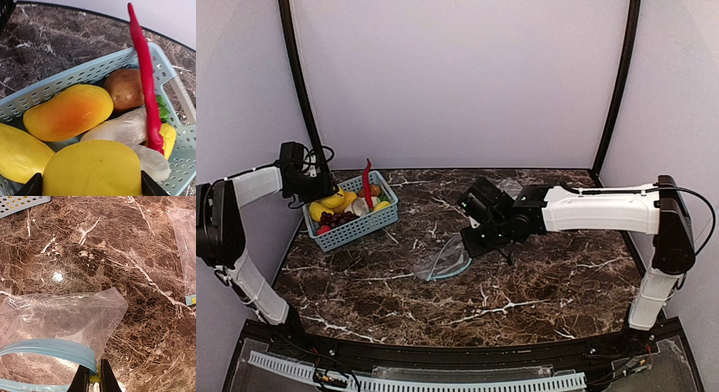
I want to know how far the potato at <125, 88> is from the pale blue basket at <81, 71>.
74 millimeters.
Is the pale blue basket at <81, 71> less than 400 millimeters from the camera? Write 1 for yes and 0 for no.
1
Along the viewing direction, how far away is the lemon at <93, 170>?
76 millimeters.
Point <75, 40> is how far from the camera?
273 millimeters.
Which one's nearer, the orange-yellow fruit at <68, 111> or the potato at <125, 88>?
The orange-yellow fruit.
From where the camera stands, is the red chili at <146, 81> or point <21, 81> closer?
The red chili at <146, 81>.
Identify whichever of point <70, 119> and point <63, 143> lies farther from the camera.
Point <63, 143>.
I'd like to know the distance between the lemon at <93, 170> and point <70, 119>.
104 millimeters.
